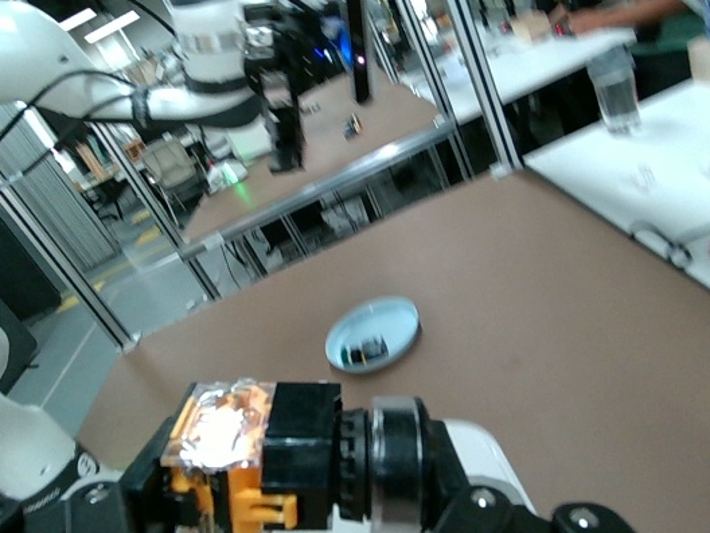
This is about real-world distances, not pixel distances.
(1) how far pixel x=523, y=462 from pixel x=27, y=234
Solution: about 1229 millimetres
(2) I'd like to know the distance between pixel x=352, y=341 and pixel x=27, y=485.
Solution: about 546 millimetres
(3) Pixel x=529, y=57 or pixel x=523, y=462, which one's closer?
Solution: pixel x=523, y=462
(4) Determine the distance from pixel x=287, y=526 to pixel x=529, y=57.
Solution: about 2436 millimetres
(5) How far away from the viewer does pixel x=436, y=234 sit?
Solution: about 1213 millimetres
